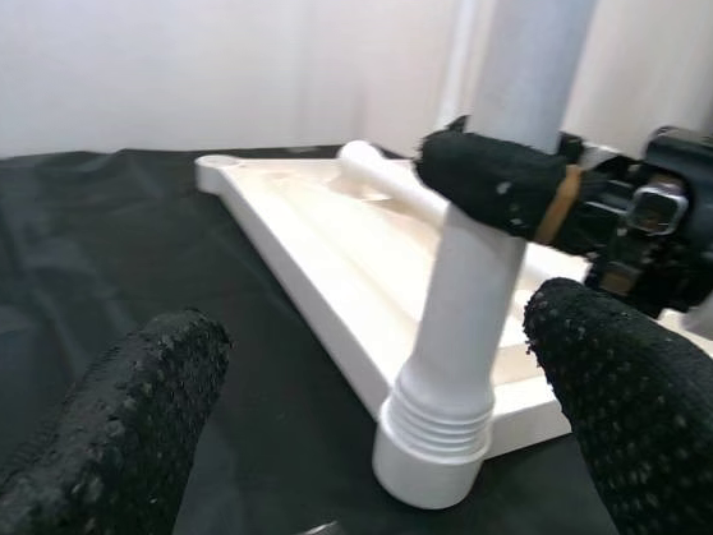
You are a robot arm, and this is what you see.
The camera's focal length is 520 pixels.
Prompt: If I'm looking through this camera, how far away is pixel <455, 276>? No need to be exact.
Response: 22cm.

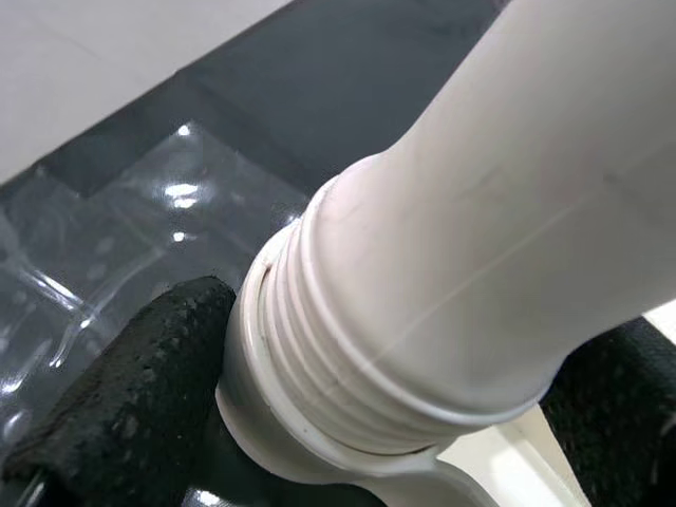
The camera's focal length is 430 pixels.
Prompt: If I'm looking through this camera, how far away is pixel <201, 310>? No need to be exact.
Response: 8cm.

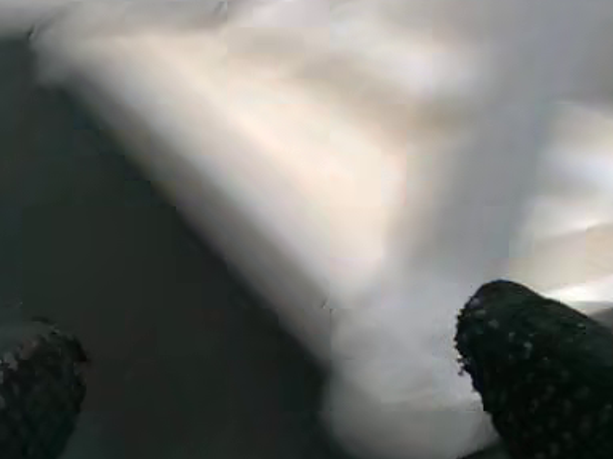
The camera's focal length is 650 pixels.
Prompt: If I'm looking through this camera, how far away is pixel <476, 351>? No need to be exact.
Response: 10cm.

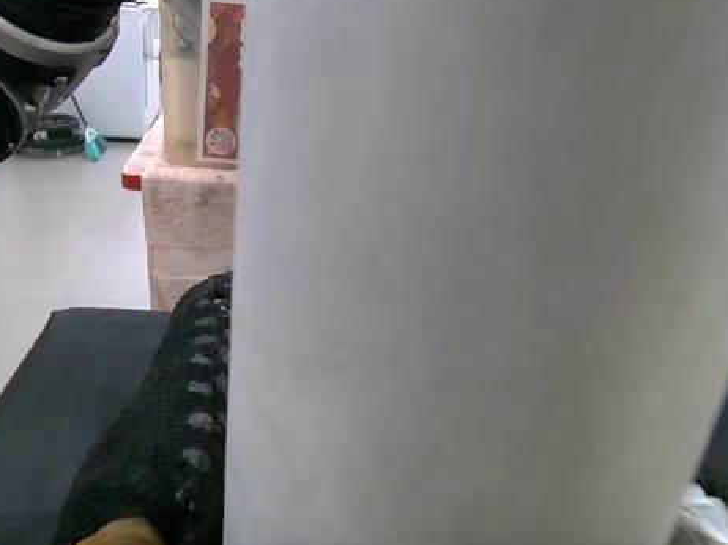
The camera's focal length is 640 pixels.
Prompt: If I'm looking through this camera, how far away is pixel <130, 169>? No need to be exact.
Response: 65cm.

